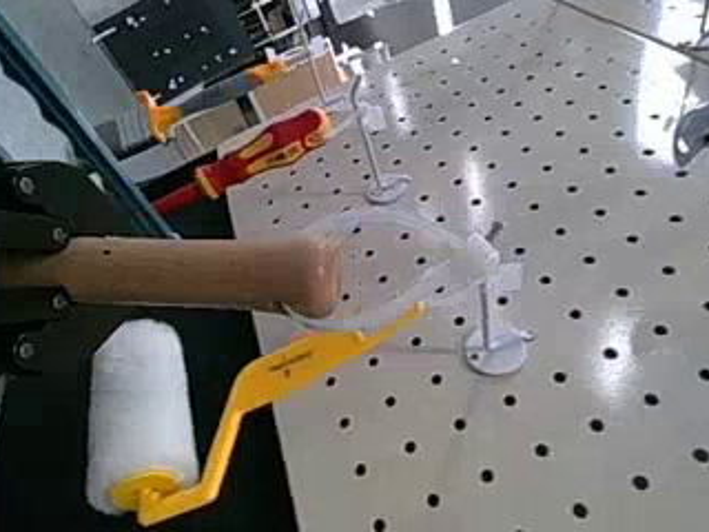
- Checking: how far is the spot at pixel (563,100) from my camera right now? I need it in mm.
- approx. 401 millimetres
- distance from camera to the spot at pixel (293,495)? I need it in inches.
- approx. 10.0 inches
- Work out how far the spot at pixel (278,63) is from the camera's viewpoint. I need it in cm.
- approx. 46.6 centimetres
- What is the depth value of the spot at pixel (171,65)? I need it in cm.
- approx. 399.2 centimetres
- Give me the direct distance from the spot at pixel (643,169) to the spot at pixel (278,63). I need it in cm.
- approx. 33.1 centimetres
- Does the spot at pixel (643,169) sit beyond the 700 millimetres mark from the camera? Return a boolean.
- false
